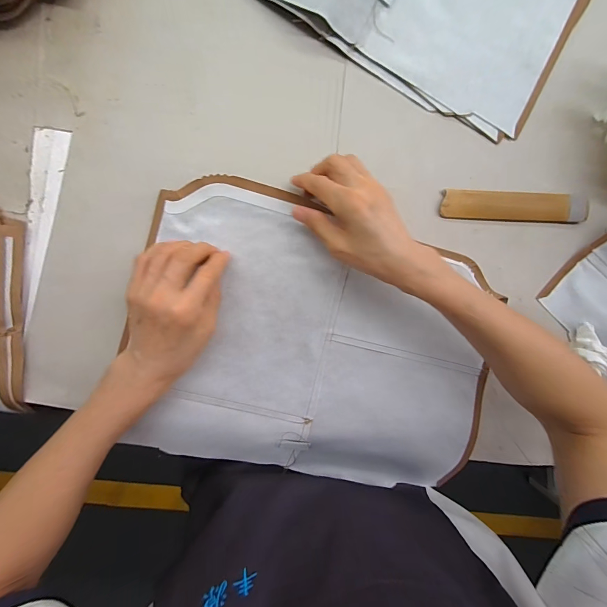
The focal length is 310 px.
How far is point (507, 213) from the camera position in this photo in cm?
34.6

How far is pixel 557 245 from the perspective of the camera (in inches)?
14.36

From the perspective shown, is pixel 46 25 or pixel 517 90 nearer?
pixel 46 25

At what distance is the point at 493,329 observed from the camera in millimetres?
267

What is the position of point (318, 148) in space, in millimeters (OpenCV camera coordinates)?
(15, -163, 326)

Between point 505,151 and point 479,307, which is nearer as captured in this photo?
point 479,307

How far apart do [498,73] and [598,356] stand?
331mm

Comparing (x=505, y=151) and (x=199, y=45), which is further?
(x=505, y=151)

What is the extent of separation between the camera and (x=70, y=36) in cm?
29.7

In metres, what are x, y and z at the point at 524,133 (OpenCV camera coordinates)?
(0.247, -0.190, 0.346)

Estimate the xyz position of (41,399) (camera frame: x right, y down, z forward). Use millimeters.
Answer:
(-264, 96, 312)

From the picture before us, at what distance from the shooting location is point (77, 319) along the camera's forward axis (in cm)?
31.3

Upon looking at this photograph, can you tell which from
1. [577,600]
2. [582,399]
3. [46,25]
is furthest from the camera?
[46,25]

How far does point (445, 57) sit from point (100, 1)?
34.7 cm

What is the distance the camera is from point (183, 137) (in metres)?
0.313

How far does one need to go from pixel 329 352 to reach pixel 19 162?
360 mm

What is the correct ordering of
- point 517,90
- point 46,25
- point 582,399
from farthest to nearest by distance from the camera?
point 517,90 > point 46,25 > point 582,399

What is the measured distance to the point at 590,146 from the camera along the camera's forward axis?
0.360 meters

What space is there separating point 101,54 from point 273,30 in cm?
16.8

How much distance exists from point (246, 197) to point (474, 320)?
248 mm

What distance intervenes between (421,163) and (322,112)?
12.1 cm

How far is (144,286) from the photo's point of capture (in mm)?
262

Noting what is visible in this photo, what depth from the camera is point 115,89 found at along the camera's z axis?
0.987ft
